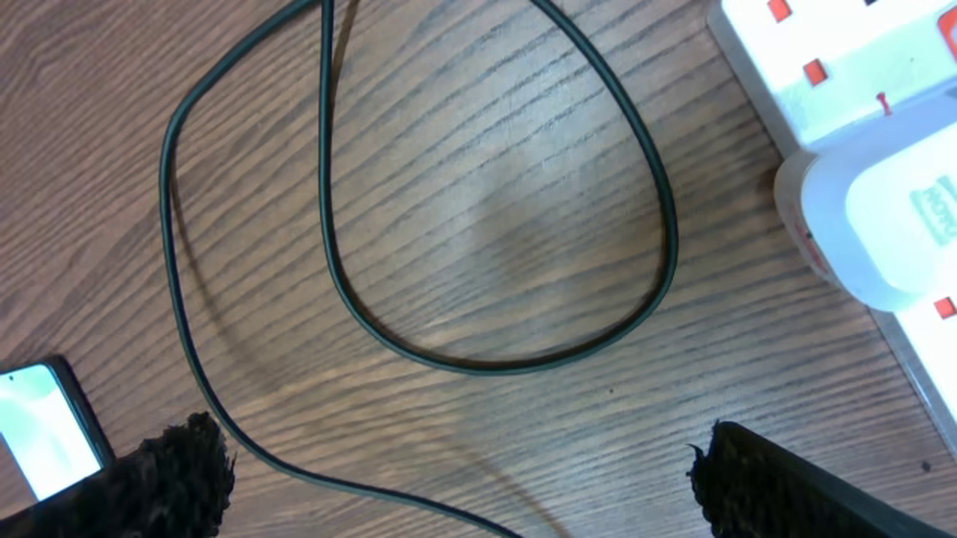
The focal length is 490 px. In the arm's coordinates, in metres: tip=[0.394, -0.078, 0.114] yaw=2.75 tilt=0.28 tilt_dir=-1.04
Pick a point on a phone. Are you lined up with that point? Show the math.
Phone: at (54, 443)
Spot straight below the gripper: (537, 278)
Gap right in the image ≈ -0.296 m
Gap up in the image ≈ -0.129 m
Image right, in the arm's axes = (cos(yaw), sin(yaw)) = (cos(2.75), sin(2.75)) = (-0.924, 0.382)
Image up, in the arm's axes = (-sin(yaw), cos(yaw)) = (-0.382, -0.924)
Move = gap right · image right + gap up · image up = -0.296 · (-0.924, 0.382) + (-0.129) · (-0.382, -0.924) = (0.323, 0.006) m
Goal = tip + move = (0.394, -0.078) + (0.323, 0.006) = (0.717, -0.072) m
Distance to move = √(0.323² + 0.006²) = 0.323 m
Lined up (within 0.02 m)? 0.323 ≥ 0.02, so no
